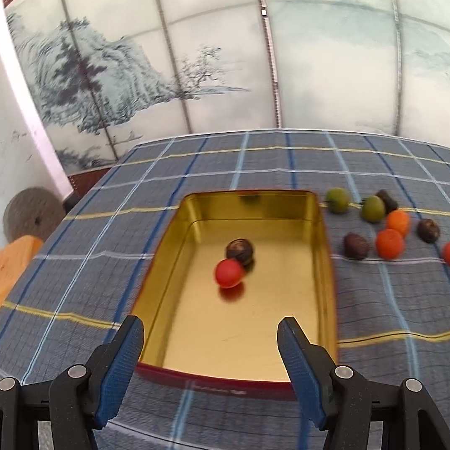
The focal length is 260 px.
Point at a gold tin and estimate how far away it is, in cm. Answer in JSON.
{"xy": [327, 263], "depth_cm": 22.4}
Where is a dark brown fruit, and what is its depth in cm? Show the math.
Location: (240, 251)
Opposite edges: (228, 244), (253, 257)
Apparent size = √((253 - 228)² + (257 - 244)²) = 28 px
Actual size ≈ 3.2 cm
Distance = focal length · actual size / apparent size = 260 · 3.2 / 28 = 29.7 cm
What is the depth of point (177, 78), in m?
0.993
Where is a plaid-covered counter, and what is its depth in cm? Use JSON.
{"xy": [417, 313], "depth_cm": 20.2}
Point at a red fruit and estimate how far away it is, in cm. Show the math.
Location: (229, 274)
Opposite edges: (220, 261), (236, 286)
Apparent size = √((236 - 220)² + (286 - 261)²) = 30 px
Actual size ≈ 3.1 cm
Distance = focal length · actual size / apparent size = 260 · 3.1 / 30 = 26.9 cm
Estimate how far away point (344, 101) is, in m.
0.737
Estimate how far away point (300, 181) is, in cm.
40.6
